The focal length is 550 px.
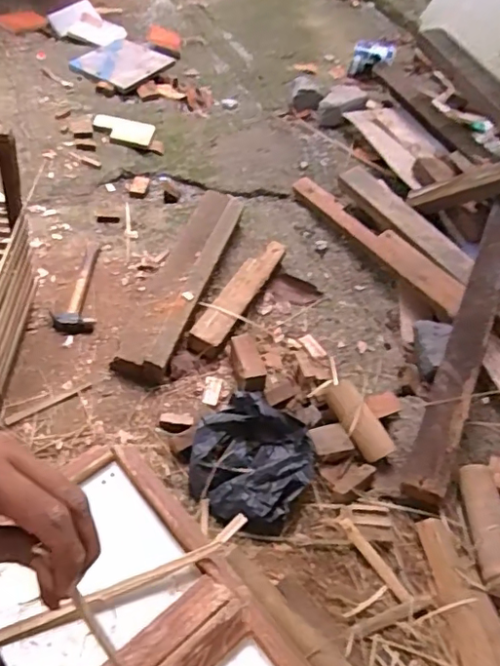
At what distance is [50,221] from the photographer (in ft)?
4.009

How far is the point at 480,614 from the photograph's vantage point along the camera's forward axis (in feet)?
2.704

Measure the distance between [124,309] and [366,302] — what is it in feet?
1.731

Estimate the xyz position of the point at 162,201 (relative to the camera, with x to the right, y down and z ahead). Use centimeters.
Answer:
(-23.5, -33.5, 139.6)

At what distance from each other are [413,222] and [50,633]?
1.145 meters

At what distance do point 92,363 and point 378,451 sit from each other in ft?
1.669

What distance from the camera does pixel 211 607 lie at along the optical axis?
454mm

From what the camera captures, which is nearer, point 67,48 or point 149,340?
point 149,340

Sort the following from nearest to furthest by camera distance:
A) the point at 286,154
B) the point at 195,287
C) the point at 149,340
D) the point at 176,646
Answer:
the point at 176,646, the point at 149,340, the point at 195,287, the point at 286,154

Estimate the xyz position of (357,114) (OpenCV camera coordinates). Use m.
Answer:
(0.298, -0.664, 1.806)

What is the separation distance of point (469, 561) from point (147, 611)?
580 mm

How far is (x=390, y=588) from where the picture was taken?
2.766ft

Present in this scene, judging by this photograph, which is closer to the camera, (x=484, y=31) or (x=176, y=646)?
(x=176, y=646)

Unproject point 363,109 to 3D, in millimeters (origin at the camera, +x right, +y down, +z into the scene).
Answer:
(313, -674, 1797)

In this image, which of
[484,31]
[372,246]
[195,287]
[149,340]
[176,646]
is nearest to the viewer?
[176,646]

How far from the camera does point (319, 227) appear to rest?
4.707 ft

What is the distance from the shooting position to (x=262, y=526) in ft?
2.885

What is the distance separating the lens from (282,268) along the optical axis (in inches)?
49.85

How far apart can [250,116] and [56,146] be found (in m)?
0.639

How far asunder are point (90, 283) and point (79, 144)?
1.815 feet

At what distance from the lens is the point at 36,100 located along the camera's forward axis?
158.0 centimetres

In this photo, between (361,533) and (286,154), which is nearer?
(361,533)

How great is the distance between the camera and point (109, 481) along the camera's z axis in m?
0.531
